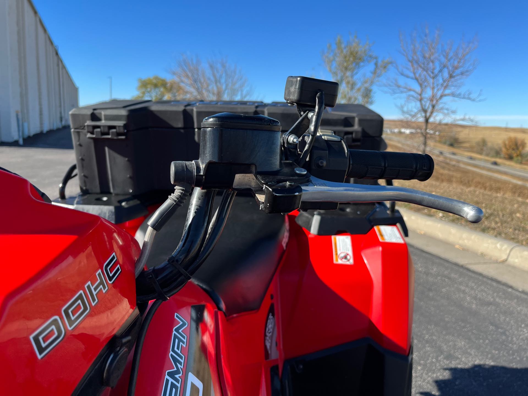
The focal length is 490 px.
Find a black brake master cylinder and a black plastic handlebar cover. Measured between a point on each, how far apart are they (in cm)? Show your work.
Black brake master cylinder: at (242, 141), depth ≈ 47.9 cm
Black plastic handlebar cover: at (389, 165), depth ≈ 60.6 cm
Offset across the image ≈ 17.9 cm
Depth offset = 60.6 - 47.9 = 12.7 cm
Distance = sqrt(offset across the image^2 + depth offset^2) = sqrt(17.9^2 + 12.7^2) = 21.9 cm
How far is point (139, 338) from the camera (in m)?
0.480
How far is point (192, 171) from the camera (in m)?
0.493
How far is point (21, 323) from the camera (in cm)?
35.5
